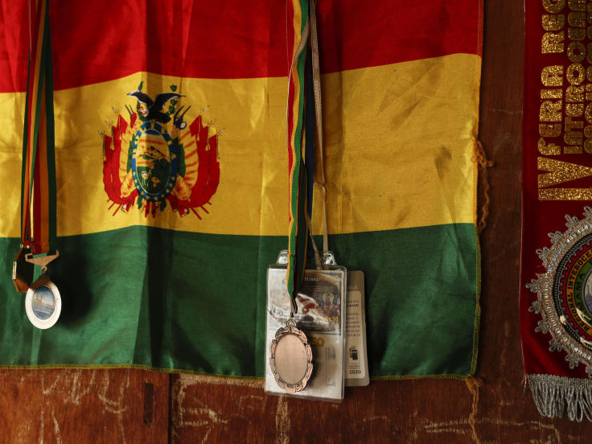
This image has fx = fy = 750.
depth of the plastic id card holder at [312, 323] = 79cm.
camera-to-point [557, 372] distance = 75cm.
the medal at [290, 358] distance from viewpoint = 78cm.
